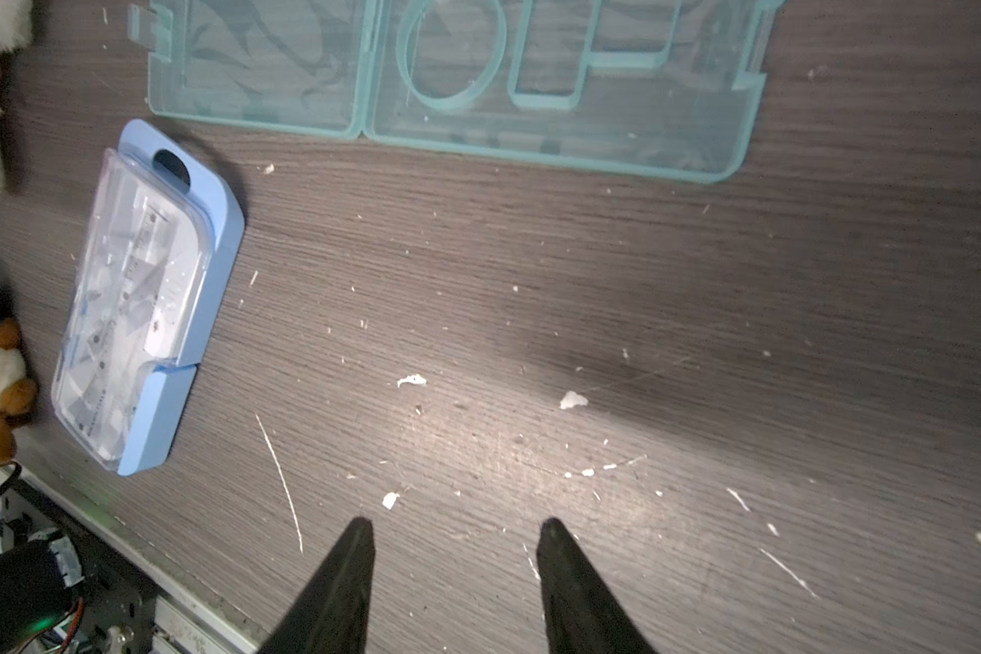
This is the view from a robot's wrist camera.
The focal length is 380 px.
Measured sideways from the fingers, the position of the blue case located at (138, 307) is 193 mm to the left.
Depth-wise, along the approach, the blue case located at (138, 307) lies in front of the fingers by 135 mm.
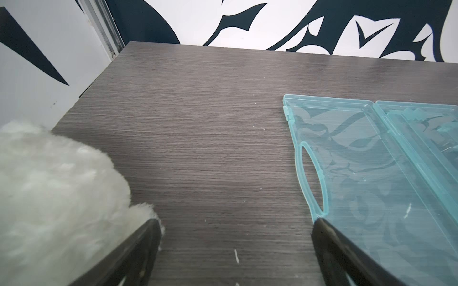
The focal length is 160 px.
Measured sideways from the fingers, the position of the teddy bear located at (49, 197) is 90 mm to the left.
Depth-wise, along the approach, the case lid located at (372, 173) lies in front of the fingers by 92 mm.
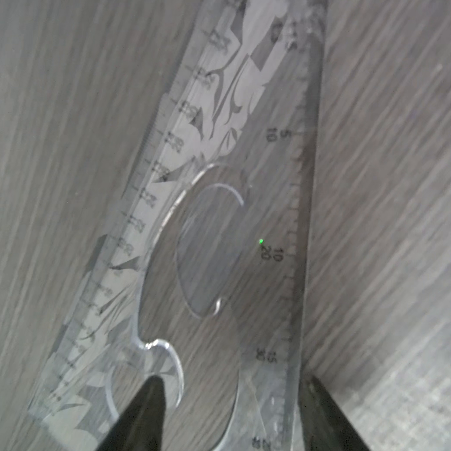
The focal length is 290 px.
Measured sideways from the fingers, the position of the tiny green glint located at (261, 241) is 5 mm to the right.
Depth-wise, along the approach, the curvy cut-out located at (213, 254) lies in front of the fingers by 24 mm.
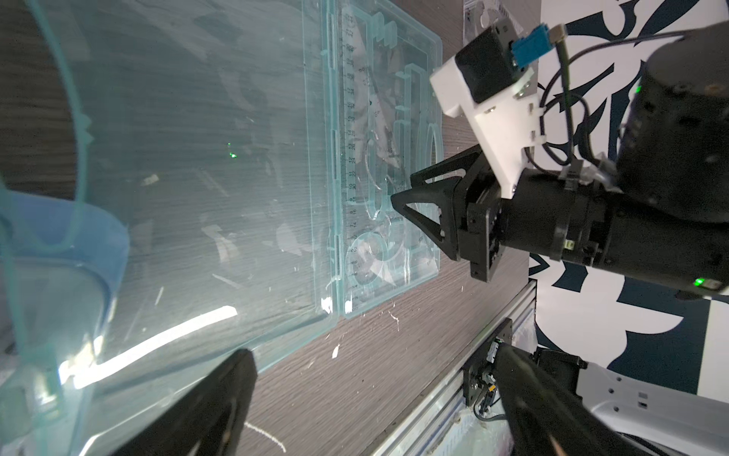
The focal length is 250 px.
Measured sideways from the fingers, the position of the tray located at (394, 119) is 26 mm to the right.
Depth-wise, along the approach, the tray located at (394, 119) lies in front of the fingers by 209 mm.
